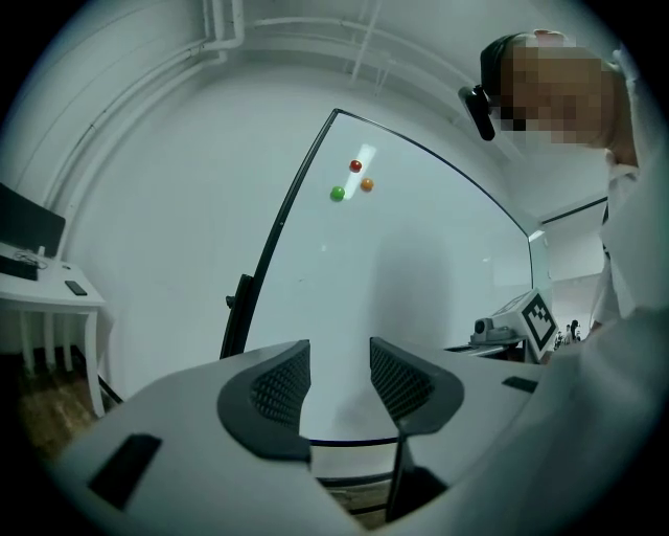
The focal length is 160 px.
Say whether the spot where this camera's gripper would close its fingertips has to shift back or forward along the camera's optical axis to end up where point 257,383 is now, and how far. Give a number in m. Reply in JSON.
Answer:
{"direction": "back", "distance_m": 0.051}

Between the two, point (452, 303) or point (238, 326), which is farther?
point (452, 303)

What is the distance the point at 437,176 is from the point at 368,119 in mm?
295

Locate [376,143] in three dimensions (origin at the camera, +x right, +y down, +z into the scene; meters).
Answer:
(0.121, -0.360, 0.393)

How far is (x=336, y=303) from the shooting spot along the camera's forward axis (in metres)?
0.295

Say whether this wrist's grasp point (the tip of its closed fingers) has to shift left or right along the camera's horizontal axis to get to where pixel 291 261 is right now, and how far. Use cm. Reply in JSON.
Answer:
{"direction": "left", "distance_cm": 9.3}

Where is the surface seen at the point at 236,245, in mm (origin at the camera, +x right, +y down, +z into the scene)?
(-194, -39, 278)

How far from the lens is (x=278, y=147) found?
0.332m

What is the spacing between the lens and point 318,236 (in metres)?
0.311

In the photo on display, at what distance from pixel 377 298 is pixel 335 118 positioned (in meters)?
0.537

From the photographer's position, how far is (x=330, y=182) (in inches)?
13.33

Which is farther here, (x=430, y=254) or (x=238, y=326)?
(x=430, y=254)

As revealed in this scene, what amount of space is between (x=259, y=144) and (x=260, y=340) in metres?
0.458

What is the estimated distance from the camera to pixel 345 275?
0.307 meters

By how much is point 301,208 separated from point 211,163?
27.8cm

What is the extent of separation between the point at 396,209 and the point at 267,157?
1.120ft

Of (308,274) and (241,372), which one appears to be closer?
(241,372)

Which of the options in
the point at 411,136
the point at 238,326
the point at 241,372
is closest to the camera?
the point at 241,372

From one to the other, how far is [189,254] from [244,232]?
12.9cm

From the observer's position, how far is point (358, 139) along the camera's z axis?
1.255ft

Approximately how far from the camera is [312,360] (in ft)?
0.880

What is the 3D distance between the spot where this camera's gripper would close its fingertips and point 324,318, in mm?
185

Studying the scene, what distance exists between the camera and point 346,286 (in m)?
0.304

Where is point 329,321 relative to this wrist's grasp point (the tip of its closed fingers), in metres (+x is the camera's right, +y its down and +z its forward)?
(-0.020, 0.053, 0.177)

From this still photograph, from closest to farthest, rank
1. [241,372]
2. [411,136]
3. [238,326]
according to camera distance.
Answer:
[241,372] → [238,326] → [411,136]

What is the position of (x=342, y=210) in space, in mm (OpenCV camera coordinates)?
(14, -118, 331)

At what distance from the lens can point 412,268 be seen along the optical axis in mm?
338
